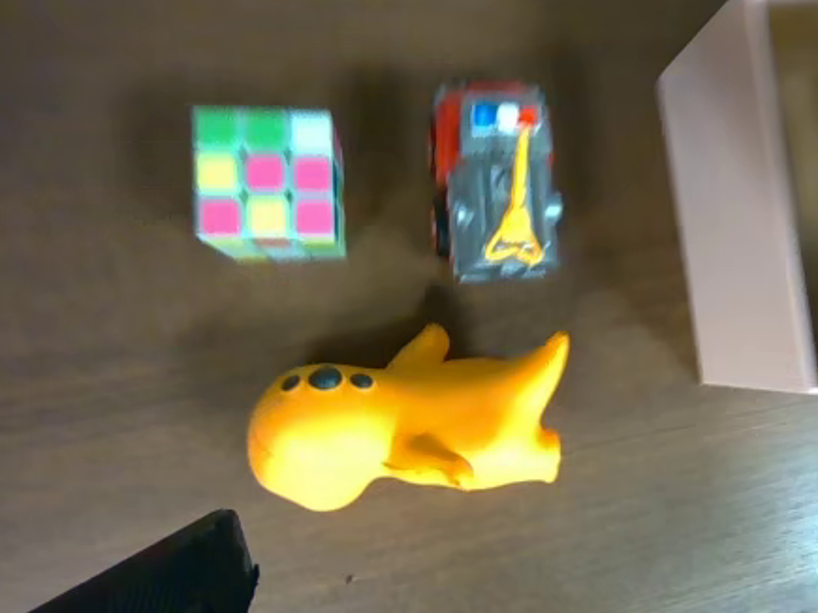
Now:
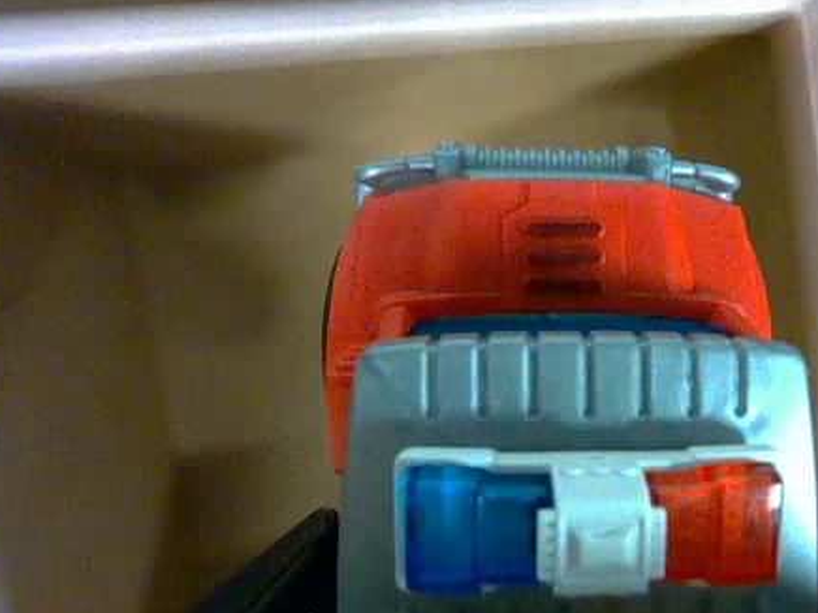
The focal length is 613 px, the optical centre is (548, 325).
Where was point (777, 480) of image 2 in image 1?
moved
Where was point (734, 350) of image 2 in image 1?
moved
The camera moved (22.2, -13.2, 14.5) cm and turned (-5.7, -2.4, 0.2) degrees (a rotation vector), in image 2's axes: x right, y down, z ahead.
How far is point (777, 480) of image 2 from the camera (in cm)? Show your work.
In image 1: it moved, so can't triangulate
Estimated depth: about 5.9 cm
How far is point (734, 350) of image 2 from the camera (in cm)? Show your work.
In image 1: it moved, so can't triangulate
Estimated depth: about 6.1 cm
